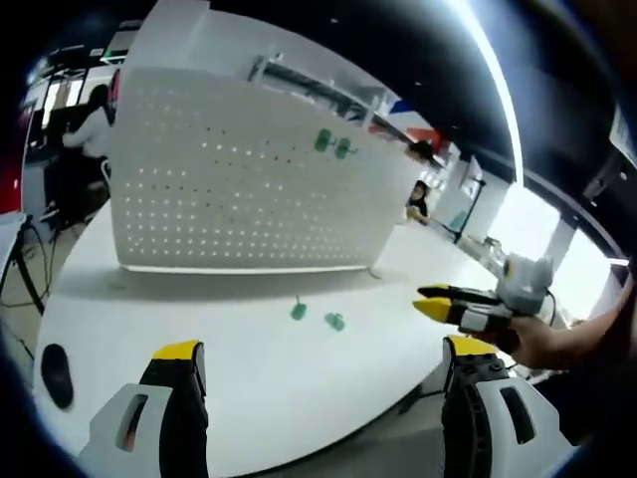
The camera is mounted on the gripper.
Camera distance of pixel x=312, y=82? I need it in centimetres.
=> 198 centimetres
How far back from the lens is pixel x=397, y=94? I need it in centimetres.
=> 297 centimetres
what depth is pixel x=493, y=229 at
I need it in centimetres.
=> 381 centimetres
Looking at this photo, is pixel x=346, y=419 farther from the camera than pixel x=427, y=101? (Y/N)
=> N
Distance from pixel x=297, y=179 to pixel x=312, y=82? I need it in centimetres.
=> 240 centimetres
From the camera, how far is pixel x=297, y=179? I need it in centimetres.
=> 39 centimetres
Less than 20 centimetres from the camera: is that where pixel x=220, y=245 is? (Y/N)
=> N
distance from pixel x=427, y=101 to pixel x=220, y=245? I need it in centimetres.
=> 407 centimetres
